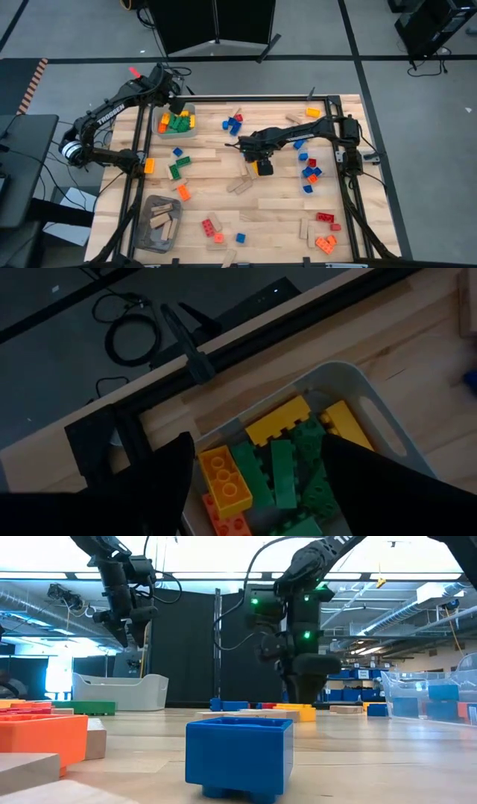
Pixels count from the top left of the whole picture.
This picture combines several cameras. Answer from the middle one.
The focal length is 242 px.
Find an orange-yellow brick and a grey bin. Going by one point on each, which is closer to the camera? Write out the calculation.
Orange-yellow brick: pixel (224, 480), depth ≈ 22.2 cm
Grey bin: pixel (388, 420), depth ≈ 18.5 cm
Depths: 18.5 < 22.2
Answer: grey bin
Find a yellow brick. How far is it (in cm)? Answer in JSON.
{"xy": [277, 419], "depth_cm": 23.3}
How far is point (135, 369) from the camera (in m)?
1.222
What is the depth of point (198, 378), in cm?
25.7
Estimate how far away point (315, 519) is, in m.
0.223
